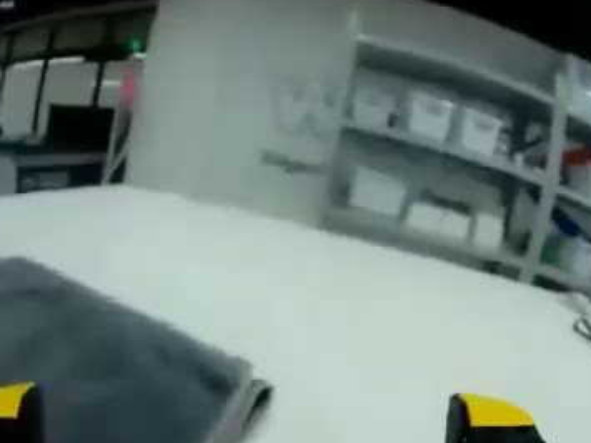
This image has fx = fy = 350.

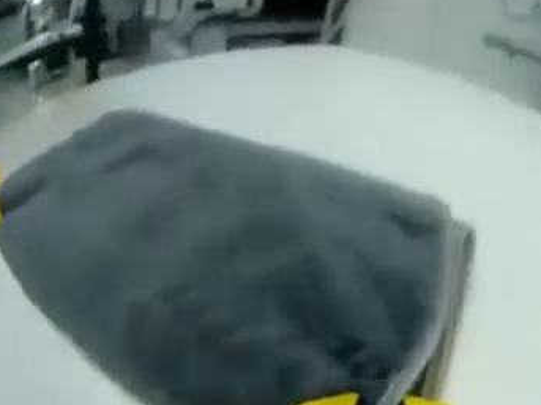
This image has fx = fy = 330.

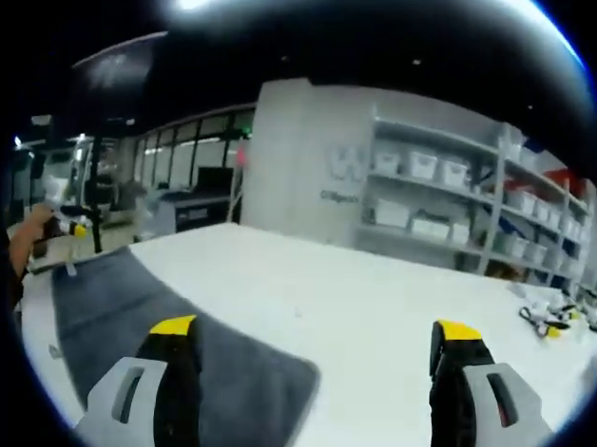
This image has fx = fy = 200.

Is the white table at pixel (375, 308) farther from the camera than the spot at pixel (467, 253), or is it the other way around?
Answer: Checking the white table at pixel (375, 308) against the spot at pixel (467, 253), the farther from the camera turns out to be the spot at pixel (467, 253).
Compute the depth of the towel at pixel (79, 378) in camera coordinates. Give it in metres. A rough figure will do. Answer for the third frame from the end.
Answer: Along the camera's viewing axis, the towel at pixel (79, 378) is 0.2m out.
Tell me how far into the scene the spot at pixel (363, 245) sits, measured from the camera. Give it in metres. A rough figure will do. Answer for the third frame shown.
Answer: The spot at pixel (363, 245) lies at roughly 2.4m from the camera.
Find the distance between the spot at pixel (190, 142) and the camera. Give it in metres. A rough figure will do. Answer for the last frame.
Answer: The range from the camera to the spot at pixel (190, 142) is 3.8m.
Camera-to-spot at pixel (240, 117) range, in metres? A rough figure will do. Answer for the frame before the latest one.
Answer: The picture puts the spot at pixel (240, 117) at a depth of 0.4m.
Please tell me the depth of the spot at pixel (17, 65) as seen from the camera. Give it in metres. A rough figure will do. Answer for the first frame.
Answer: The depth of the spot at pixel (17, 65) is 3.3m.
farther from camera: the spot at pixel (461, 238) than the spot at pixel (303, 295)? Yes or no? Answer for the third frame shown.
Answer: yes
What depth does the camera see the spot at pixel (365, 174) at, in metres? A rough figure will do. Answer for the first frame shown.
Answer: In camera coordinates, the spot at pixel (365, 174) has a depth of 2.3m.
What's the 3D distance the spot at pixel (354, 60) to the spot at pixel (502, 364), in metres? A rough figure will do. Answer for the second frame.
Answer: The segment joining the spot at pixel (354, 60) and the spot at pixel (502, 364) has a length of 0.9m.
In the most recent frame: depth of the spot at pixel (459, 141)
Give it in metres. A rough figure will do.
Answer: The distance between the lens and the spot at pixel (459, 141) is 1.4m.
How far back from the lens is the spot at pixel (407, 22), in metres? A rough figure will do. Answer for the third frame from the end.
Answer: As far as I can tell, the spot at pixel (407, 22) is 2.5m from the camera.
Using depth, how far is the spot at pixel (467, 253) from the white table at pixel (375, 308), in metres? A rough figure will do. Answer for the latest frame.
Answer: A straight line from the spot at pixel (467, 253) to the white table at pixel (375, 308) would be 2.5m long.
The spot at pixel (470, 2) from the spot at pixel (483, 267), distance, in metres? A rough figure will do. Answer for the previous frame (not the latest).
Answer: Measured in 3D, the distance from the spot at pixel (470, 2) to the spot at pixel (483, 267) is 2.6m.
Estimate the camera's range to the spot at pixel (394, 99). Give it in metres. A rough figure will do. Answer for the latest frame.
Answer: The camera is separated from the spot at pixel (394, 99) by 2.1m.
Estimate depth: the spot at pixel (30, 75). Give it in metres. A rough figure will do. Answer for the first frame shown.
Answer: The distance between the lens and the spot at pixel (30, 75) is 3.3m.
